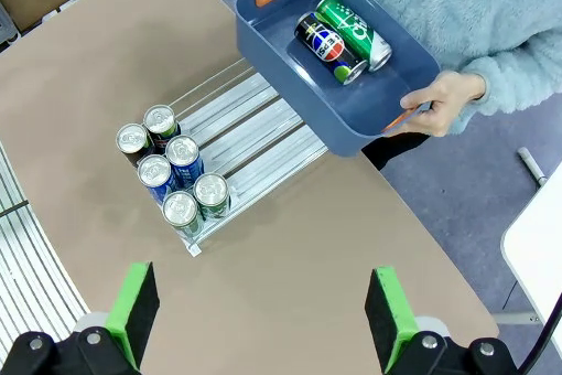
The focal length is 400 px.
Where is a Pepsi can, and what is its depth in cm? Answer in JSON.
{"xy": [183, 151], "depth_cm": 60.2}
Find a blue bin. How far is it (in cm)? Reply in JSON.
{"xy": [320, 98], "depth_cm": 50.9}
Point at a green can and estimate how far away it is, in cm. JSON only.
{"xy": [359, 38], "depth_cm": 56.1}
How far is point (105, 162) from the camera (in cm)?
74.0
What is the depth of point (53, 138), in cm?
75.3
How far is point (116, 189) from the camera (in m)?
0.725
